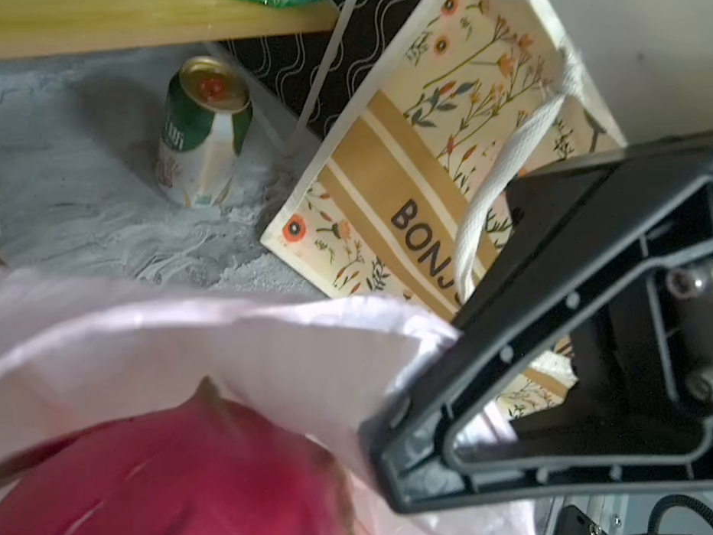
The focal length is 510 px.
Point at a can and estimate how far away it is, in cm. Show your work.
Position in the image: (212, 109)
Opposite edges: (164, 125), (243, 139)
Size in the image = √((243 - 164)² + (139 - 125)²) = 80 px
True size ≈ 6.1 cm
Distance = focal length × true size / size in the image = 510 × 6.1 / 80 = 38.9 cm
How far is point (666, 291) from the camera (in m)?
0.103
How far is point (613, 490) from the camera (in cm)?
10.6
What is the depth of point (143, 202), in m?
0.458
